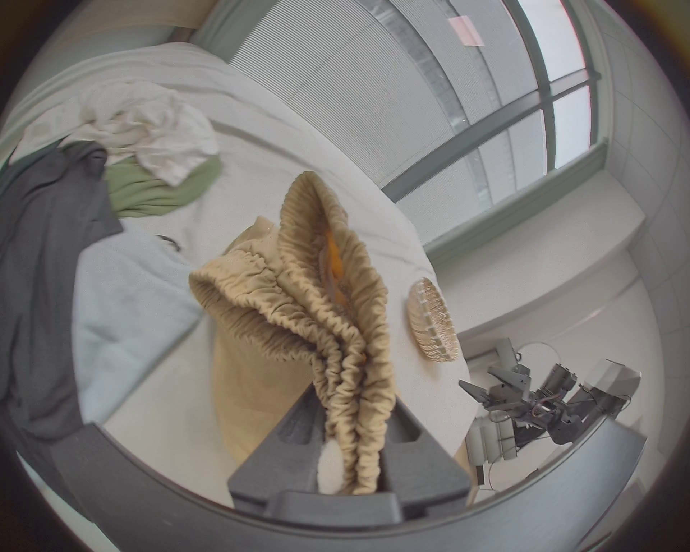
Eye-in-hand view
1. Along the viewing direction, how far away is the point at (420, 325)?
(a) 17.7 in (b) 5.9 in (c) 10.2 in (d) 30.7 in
(a) 17.7 in
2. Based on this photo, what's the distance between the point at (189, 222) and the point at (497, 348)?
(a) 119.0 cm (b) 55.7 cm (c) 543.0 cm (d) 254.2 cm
(d) 254.2 cm
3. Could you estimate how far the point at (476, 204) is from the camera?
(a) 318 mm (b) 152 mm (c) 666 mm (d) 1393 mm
(d) 1393 mm
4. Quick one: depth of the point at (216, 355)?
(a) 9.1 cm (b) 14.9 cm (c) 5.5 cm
(b) 14.9 cm
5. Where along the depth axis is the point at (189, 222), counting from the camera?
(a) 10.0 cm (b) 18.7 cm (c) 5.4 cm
(b) 18.7 cm
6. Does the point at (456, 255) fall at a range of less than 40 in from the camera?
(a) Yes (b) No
(b) No
